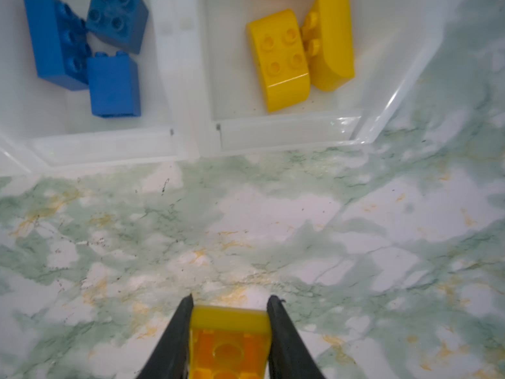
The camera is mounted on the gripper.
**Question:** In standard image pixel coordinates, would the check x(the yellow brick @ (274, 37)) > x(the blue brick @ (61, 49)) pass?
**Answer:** yes

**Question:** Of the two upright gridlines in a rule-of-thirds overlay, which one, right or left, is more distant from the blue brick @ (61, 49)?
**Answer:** right

